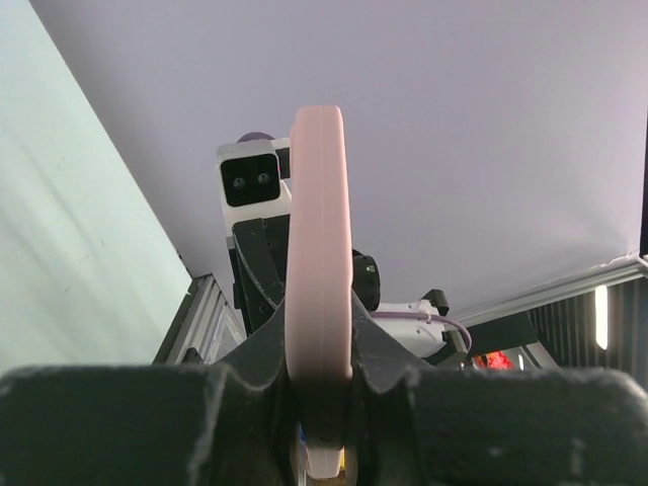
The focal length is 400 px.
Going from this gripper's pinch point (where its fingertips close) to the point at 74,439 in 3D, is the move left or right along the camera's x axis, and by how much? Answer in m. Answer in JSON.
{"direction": "left", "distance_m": 0.018}

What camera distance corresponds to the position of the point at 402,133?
730mm

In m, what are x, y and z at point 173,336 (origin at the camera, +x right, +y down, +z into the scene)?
(-0.250, 0.147, 0.640)

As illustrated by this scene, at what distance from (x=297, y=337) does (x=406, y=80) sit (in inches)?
27.62

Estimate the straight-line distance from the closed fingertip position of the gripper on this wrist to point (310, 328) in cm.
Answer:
7.7

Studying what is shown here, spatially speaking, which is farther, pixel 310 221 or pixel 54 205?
pixel 54 205

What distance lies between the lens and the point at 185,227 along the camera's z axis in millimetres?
790

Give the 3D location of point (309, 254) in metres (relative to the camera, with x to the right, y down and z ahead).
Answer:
(-0.004, 0.002, 0.078)

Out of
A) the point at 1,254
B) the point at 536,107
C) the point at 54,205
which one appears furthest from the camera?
the point at 536,107

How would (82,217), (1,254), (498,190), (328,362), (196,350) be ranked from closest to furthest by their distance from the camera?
(328,362), (1,254), (82,217), (196,350), (498,190)

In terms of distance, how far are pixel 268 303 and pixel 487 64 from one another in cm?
64.4

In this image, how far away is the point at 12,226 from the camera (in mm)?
407

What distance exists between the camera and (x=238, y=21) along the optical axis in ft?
2.07

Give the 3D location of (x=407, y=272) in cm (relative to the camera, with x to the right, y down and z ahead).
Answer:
(17.7, 5.9, 87.7)

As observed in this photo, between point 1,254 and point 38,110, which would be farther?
point 38,110

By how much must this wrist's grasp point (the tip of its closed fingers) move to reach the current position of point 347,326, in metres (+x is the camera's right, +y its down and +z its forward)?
(0.006, -0.003, -0.075)

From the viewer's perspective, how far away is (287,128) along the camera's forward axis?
71.2cm

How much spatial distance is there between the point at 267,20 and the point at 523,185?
574mm

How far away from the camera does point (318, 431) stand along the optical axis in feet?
0.29

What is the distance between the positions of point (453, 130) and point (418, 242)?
0.24m

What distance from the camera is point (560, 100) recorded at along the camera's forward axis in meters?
0.72

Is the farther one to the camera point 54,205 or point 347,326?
point 54,205

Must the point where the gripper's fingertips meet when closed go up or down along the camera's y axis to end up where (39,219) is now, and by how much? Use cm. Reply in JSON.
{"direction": "up", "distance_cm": 4.8}

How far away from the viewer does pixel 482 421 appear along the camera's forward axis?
3.1 cm

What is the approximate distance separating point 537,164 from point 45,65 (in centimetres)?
84.1

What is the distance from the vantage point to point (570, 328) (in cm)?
403.1

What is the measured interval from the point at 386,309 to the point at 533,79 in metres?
0.53
